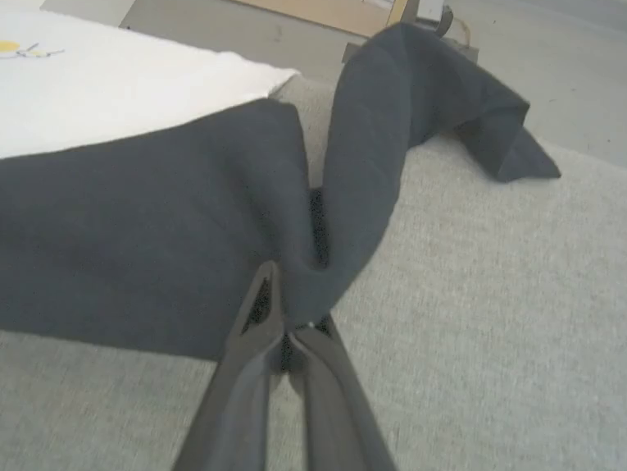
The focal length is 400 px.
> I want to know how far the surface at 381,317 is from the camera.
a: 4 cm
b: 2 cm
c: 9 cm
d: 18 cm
d
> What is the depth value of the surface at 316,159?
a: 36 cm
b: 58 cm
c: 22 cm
c
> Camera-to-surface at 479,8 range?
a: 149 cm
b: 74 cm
b
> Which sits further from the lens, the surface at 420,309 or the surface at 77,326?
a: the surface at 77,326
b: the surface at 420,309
b
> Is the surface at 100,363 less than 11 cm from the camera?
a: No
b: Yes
a
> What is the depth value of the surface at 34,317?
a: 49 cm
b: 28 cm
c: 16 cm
c
